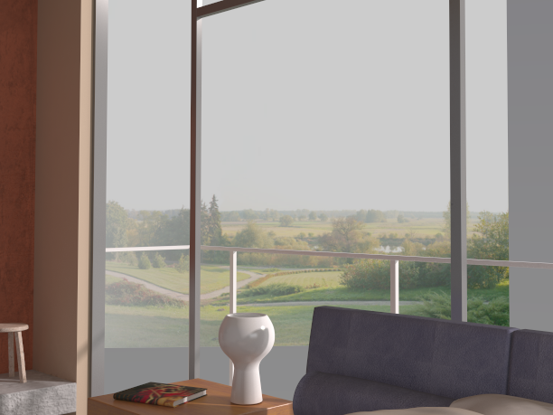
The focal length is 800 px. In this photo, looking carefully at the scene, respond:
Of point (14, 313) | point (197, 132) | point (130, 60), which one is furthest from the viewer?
point (130, 60)

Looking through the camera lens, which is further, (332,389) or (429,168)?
(429,168)

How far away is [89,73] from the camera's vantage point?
5.01m

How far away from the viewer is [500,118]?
22.4 metres

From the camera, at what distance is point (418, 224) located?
22.2m

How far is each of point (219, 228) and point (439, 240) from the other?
6.12 metres

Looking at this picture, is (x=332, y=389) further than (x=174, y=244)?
No

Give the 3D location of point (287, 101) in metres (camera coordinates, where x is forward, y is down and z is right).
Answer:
(22.04, -2.92, 0.31)

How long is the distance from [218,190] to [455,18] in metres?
19.0

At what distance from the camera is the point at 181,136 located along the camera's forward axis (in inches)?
860

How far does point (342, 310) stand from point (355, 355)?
0.58 ft

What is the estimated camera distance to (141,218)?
21.8m

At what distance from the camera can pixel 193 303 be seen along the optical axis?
4.33 meters

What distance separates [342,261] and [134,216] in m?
5.80

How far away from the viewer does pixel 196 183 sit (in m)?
4.33

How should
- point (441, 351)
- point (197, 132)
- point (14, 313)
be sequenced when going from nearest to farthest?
point (441, 351)
point (197, 132)
point (14, 313)

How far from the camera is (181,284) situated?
21.8 metres

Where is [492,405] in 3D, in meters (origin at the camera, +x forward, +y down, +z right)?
(2.23, 0.55, 0.60)

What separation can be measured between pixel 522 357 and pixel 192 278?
2286 millimetres

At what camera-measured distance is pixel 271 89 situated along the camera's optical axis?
867 inches

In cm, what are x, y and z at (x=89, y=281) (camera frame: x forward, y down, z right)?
(501, 46, -116)

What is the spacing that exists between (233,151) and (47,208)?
16.8m

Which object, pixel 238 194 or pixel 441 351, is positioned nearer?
pixel 441 351
